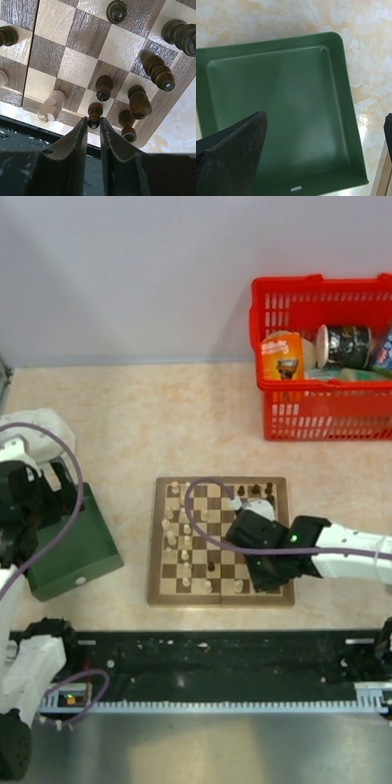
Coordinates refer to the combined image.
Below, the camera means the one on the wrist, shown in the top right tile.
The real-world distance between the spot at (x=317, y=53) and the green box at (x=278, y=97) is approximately 9 centimetres.
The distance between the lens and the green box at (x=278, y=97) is 30 centimetres.
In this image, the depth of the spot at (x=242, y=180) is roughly 11 centimetres.
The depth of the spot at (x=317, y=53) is 31 centimetres.
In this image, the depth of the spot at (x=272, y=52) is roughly 30 centimetres.
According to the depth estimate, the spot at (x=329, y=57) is 30 centimetres from the camera.
